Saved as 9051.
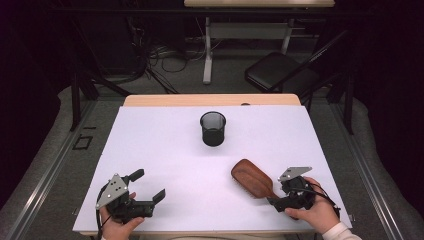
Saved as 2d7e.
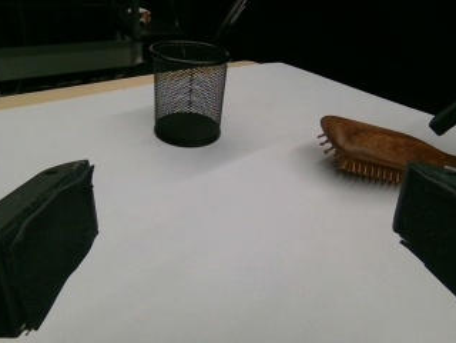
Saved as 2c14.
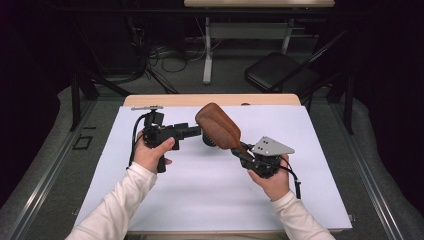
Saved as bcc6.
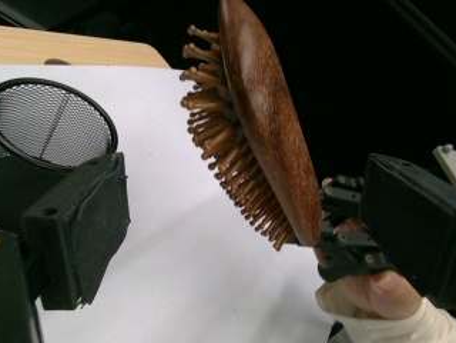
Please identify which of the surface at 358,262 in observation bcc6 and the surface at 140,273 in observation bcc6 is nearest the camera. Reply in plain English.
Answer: Checking the surface at 358,262 in observation bcc6 against the surface at 140,273 in observation bcc6, the one with less depth is the surface at 358,262 in observation bcc6.
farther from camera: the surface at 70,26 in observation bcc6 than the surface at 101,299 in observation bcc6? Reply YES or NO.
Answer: YES.
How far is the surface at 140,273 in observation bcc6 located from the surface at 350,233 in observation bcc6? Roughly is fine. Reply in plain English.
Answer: The distance separating the surface at 140,273 in observation bcc6 and the surface at 350,233 in observation bcc6 is roughly 8 in.
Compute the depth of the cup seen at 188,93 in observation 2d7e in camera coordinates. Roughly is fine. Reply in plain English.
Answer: From the lens, the cup seen at 188,93 in observation 2d7e is about 13 in away.
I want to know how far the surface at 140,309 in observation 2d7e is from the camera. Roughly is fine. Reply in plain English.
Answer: The surface at 140,309 in observation 2d7e appears at a camera distance of 8 in.
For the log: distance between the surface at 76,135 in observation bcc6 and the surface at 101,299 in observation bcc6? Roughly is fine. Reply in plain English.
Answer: Between the surface at 76,135 in observation bcc6 and the surface at 101,299 in observation bcc6, the distance is 6 in.
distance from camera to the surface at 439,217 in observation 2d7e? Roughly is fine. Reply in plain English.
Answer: The camera's distance to the surface at 439,217 in observation 2d7e comes out to 3 in.
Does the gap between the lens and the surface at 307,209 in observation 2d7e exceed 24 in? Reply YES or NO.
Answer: NO.
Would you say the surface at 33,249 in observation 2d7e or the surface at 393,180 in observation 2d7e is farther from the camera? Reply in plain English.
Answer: Ranking the surface at 33,249 in observation 2d7e and the surface at 393,180 in observation 2d7e by depth, the farther comes out as the surface at 393,180 in observation 2d7e.
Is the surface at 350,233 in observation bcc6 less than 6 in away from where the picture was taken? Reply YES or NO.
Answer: NO.
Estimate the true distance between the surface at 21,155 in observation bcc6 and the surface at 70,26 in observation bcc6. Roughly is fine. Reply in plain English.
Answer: distance from the surface at 21,155 in observation bcc6 to the surface at 70,26 in observation bcc6 is roughly 28 in
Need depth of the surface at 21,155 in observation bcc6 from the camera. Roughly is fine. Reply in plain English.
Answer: The camera is separated from the surface at 21,155 in observation bcc6 by 8 in.
